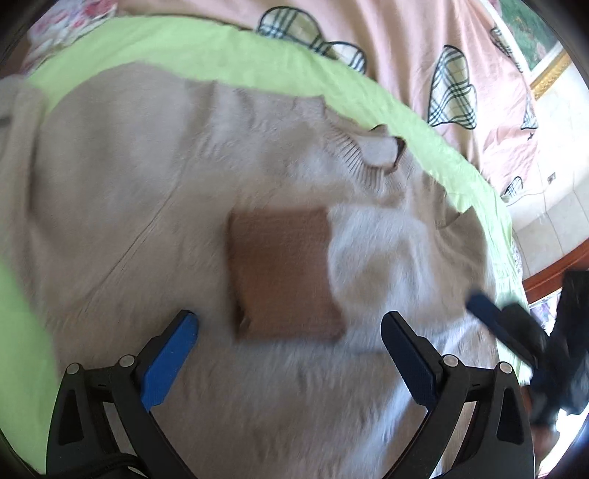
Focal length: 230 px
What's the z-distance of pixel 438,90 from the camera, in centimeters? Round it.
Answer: Its depth is about 30 cm.
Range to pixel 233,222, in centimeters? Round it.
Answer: 14 cm, roughly.
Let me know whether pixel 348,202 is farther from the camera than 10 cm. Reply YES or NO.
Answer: YES
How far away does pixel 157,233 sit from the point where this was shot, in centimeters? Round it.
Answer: That's 11 cm.
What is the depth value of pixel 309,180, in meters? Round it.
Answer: 0.18 m.
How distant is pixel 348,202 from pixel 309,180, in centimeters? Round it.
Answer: Looks like 4 cm.
